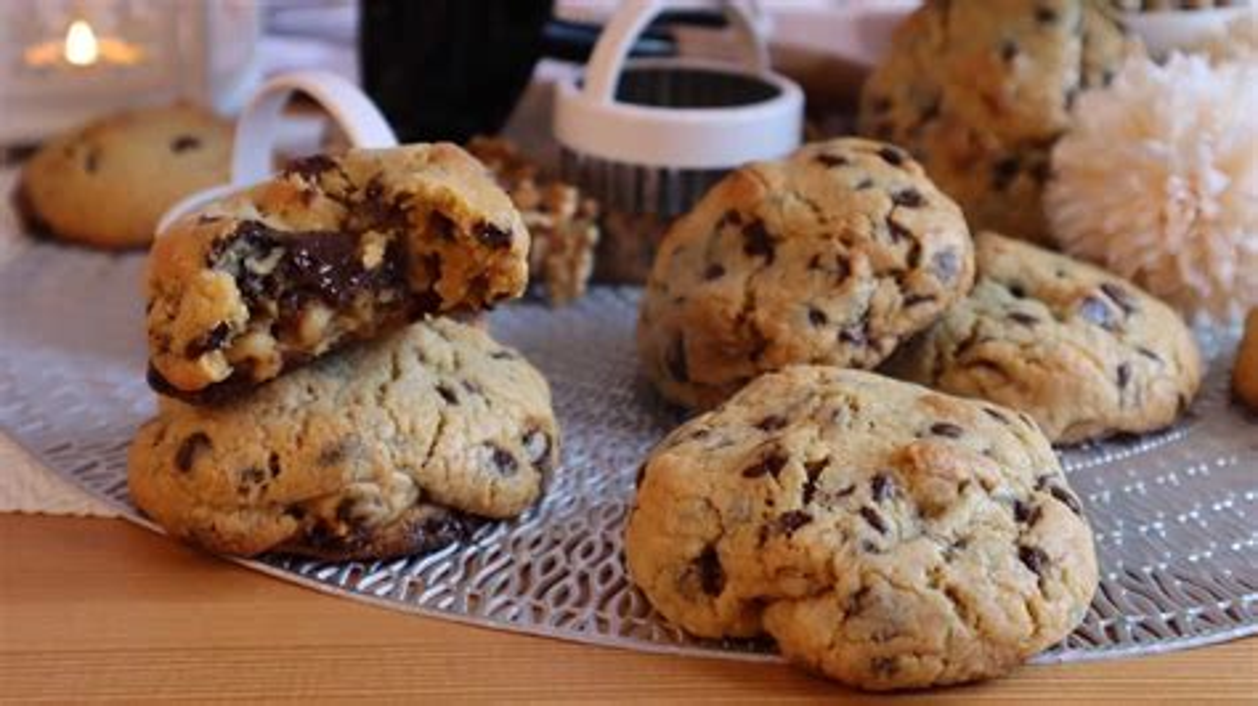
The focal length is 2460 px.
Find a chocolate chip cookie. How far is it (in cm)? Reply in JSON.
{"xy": [866, 532], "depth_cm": 47.6}
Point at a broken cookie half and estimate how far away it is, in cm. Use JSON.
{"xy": [325, 264], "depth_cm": 49.8}
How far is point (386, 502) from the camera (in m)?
0.51
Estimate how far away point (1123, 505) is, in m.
0.55
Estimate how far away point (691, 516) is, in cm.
48.8
